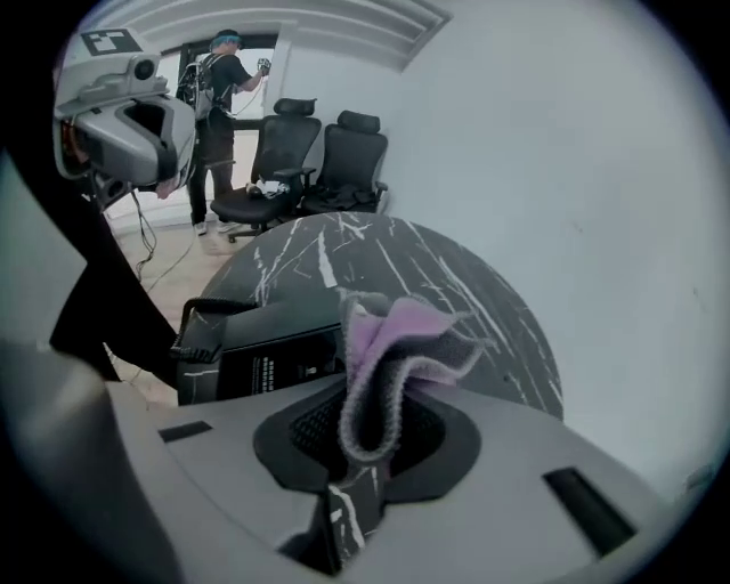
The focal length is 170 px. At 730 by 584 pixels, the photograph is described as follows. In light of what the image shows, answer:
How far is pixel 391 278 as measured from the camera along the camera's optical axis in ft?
1.137

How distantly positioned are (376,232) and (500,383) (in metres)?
0.445

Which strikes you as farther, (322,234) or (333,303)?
(322,234)

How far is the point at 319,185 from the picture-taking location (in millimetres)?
1247

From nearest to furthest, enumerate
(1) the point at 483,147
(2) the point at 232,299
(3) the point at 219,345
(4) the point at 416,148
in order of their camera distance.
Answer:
(3) the point at 219,345
(2) the point at 232,299
(1) the point at 483,147
(4) the point at 416,148

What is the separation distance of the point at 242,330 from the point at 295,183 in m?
1.152

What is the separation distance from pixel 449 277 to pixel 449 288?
3.9cm

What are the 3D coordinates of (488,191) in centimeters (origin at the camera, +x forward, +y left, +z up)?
(53.3, -46.1, 37.9)

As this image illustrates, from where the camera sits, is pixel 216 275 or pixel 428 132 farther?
pixel 428 132

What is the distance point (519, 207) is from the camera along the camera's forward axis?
436mm

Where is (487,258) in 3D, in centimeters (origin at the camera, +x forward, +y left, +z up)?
(56.8, -44.5, 11.6)

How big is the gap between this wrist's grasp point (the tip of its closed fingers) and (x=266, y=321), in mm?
122

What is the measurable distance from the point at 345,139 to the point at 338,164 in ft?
0.725

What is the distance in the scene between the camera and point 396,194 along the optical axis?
1.162m

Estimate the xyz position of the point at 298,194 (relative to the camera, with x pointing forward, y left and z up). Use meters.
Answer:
(1.051, 0.482, 0.652)

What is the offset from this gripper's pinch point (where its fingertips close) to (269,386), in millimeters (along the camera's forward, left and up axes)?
(25, 82, -34)

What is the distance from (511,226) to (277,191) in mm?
1379

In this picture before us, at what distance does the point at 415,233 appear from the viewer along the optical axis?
0.521 m

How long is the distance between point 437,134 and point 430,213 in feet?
1.538

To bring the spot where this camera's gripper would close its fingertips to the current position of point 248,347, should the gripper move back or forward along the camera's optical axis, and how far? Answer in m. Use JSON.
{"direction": "forward", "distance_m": 0.045}

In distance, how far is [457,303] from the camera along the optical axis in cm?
34.6

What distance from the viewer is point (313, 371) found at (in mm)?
137

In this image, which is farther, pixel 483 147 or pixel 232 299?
pixel 483 147

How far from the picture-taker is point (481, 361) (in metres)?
0.264

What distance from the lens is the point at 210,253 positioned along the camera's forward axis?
112.8cm

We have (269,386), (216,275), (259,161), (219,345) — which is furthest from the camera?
(259,161)

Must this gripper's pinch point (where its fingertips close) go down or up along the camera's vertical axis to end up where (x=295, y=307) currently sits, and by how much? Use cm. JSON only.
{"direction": "up", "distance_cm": 3.4}
